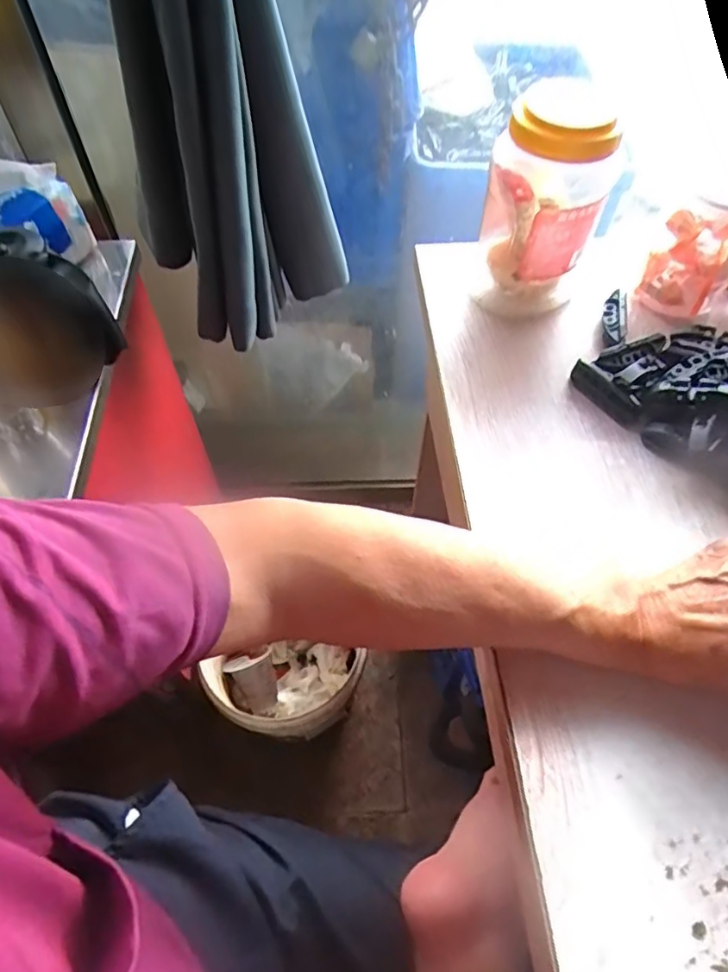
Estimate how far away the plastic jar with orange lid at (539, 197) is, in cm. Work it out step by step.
Edge pixels: (587, 80), (493, 313)
Physical span ~ 21.8 cm
Span in pixels = sqrt((587 - 493)**2 + (313 - 80)**2) = 251 px
Focal length ~ 580 px
Depth = focal length * physical span / span in pixels = 580 * 21.8 / 251 = 50.4 cm
